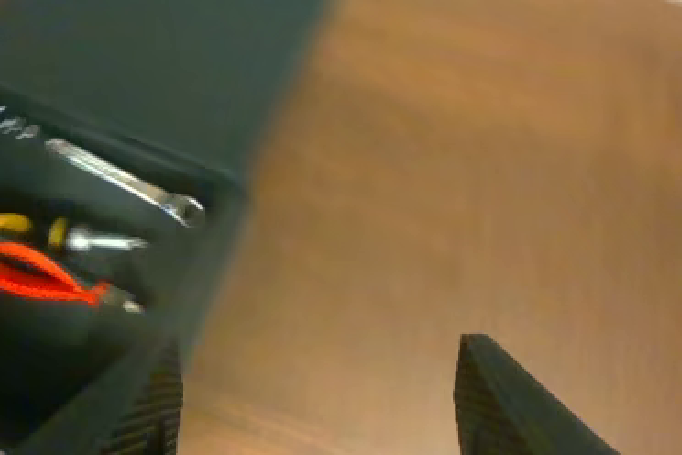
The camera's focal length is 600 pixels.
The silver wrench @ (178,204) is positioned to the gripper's left.
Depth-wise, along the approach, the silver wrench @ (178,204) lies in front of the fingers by twenty-nine centimetres.
